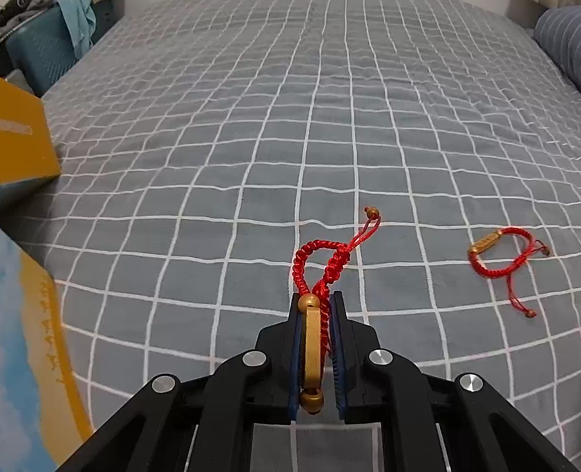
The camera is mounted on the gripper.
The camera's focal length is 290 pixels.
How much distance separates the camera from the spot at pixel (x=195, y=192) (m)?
0.252 meters
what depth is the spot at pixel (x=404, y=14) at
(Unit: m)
0.565 meters
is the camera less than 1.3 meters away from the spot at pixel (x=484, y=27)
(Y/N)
Y
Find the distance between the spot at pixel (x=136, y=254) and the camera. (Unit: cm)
21.5 centimeters
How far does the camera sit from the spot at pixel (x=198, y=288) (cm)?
19.6 centimeters
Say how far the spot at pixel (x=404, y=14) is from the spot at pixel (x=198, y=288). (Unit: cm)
80.9 centimeters
